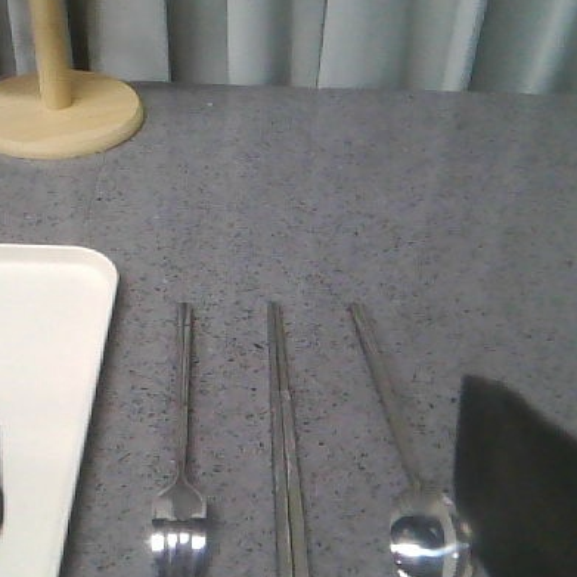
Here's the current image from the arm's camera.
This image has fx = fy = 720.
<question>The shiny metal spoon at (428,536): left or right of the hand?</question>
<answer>It's right for the shiny metal spoon at (428,536).</answer>
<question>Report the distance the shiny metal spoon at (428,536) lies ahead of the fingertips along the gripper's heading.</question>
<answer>Approximately 6.5 in.</answer>
